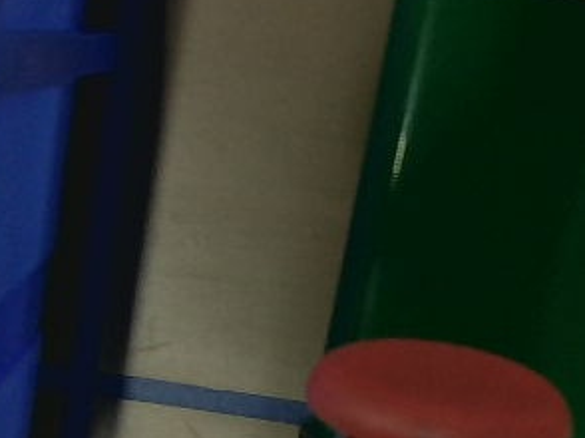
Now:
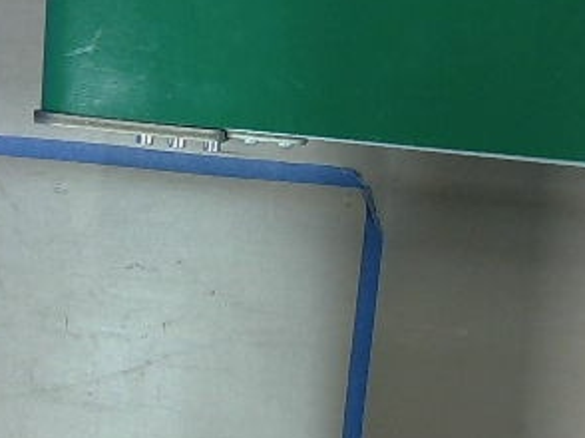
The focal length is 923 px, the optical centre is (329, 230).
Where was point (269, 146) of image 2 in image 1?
hidden
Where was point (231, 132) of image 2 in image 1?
out of view
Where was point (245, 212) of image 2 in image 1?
out of view
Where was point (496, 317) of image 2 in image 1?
out of view
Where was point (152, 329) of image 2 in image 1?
out of view
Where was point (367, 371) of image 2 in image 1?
out of view
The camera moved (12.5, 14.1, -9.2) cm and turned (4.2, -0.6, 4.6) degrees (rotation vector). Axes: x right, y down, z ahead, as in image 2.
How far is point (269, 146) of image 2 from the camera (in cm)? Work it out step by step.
Same point in image 1: hidden, so can't triangulate
Estimated depth ≈ 45.8 cm
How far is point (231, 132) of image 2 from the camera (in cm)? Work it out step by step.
Same point in image 1: out of view, so can't triangulate
Estimated depth ≈ 38.6 cm
